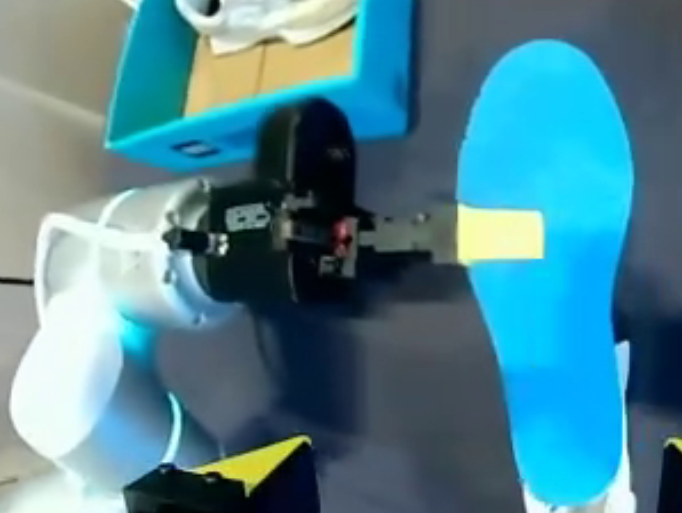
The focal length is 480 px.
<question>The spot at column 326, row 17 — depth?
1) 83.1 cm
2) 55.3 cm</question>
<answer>2</answer>
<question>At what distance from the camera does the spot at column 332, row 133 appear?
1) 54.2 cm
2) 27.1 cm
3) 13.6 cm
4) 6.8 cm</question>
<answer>2</answer>
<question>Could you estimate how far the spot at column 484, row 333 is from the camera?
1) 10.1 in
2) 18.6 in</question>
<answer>2</answer>
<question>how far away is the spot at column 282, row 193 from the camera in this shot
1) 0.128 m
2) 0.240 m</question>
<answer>2</answer>
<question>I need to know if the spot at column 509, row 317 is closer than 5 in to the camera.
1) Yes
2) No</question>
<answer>2</answer>
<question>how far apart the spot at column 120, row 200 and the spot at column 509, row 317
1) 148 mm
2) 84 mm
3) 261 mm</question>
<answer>3</answer>
